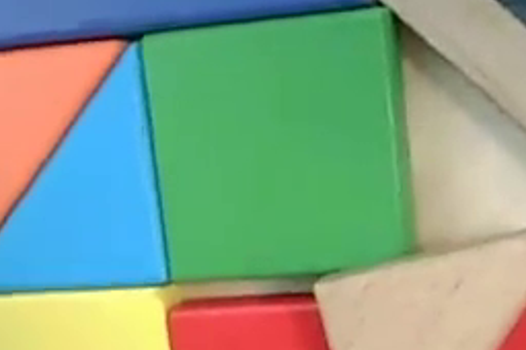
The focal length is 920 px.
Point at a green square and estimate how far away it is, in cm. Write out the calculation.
Pixel: (276, 114)
Edge pixels: (267, 20), (296, 274)
Size in pixels = sqrt((296 - 267)^2 + (274 - 20)^2) = 256 px
Physical size: about 3.5 cm
Depth = focal length * physical size / size in pixels = 920 * 3.5 / 256 = 12.6 cm
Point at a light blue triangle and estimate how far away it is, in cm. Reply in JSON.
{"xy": [83, 229], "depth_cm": 13.5}
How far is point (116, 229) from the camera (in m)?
0.134
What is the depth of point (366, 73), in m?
0.123
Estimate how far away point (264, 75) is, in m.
0.126
